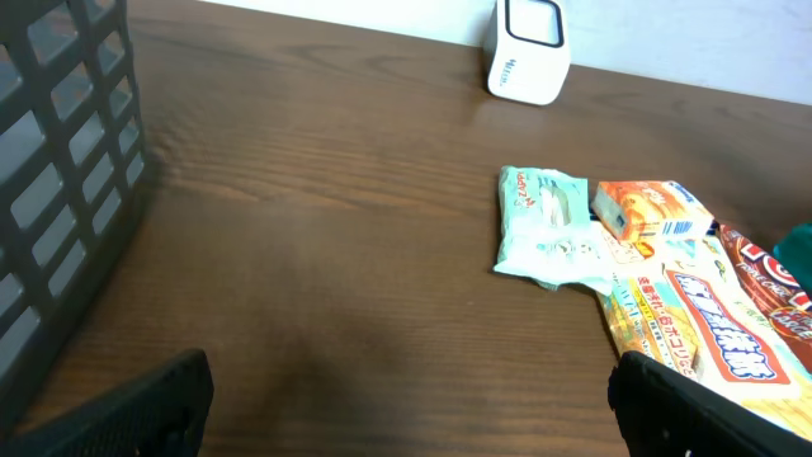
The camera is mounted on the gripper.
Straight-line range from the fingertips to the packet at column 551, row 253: 22.3 cm.
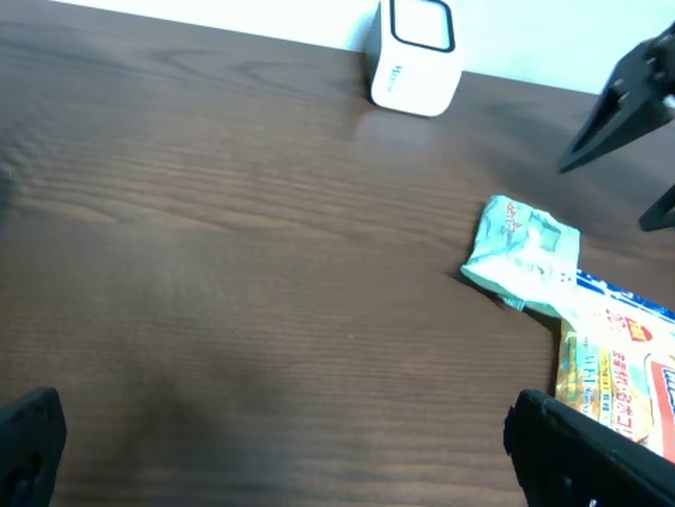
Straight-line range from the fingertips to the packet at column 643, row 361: 28.5 cm.
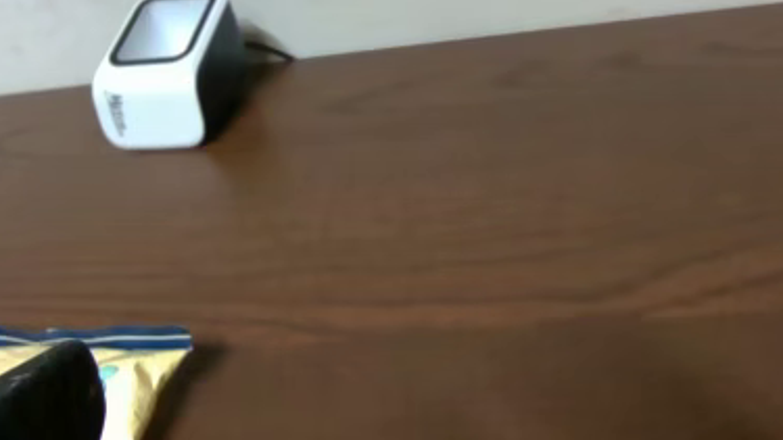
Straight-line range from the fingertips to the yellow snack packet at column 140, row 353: 25.1 cm.
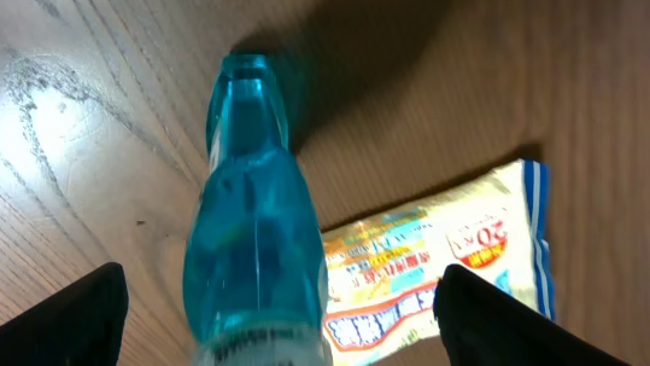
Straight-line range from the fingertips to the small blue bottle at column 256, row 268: 0.7 cm.
